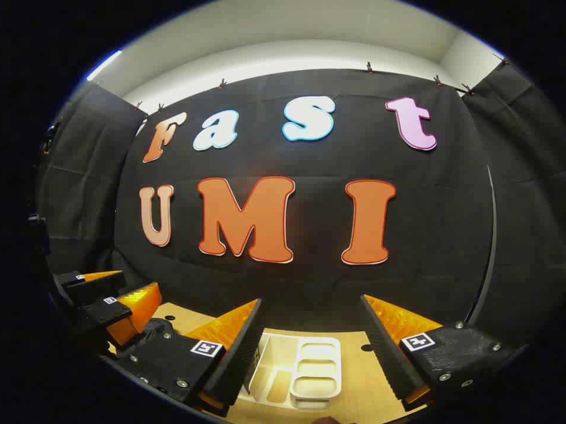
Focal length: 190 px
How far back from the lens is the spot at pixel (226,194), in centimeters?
62.5 cm
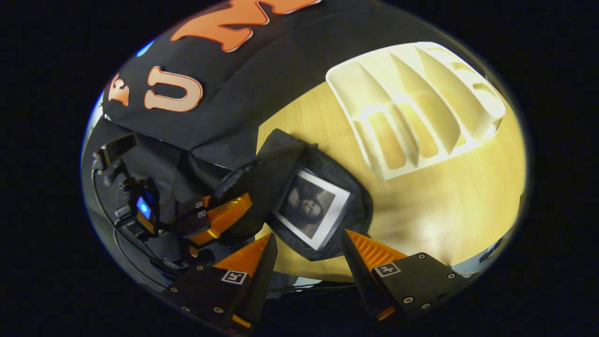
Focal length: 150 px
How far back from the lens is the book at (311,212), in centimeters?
37.4 cm
